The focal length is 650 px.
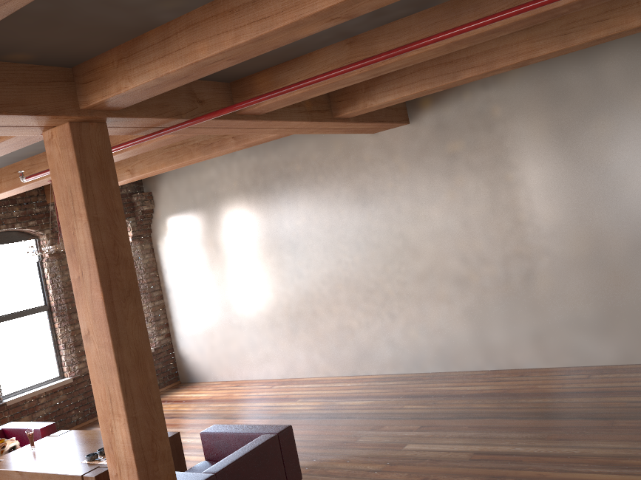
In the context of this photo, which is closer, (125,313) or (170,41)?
(170,41)

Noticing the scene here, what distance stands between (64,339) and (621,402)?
713cm

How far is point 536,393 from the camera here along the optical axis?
262 inches

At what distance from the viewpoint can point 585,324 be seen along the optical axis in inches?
280

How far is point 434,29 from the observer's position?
167 inches

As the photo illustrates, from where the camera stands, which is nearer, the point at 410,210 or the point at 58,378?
the point at 410,210

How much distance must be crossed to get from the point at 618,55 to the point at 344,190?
3623 millimetres

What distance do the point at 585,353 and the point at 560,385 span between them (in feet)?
2.15

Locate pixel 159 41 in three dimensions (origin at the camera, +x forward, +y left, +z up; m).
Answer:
(3.62, 0.90, 1.11)

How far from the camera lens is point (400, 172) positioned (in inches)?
319

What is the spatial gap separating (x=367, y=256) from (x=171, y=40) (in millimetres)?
5319

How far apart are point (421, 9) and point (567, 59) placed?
10.7ft

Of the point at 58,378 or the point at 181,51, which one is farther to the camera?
the point at 58,378

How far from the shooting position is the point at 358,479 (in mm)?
5478

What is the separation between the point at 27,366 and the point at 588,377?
7.01 meters

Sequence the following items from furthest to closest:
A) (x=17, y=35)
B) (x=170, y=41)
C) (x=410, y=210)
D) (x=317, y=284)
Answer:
1. (x=317, y=284)
2. (x=410, y=210)
3. (x=170, y=41)
4. (x=17, y=35)

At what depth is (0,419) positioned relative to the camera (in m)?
8.41

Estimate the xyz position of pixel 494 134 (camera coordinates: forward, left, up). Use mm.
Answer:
(7357, -1988, 1199)

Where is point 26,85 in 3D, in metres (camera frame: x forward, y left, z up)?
(3.81, 1.70, 0.90)

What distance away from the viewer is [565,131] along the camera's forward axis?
6.93 metres

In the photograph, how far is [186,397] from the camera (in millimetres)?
9682

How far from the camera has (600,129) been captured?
22.1 ft

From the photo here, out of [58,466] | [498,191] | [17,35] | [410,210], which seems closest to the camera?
[17,35]
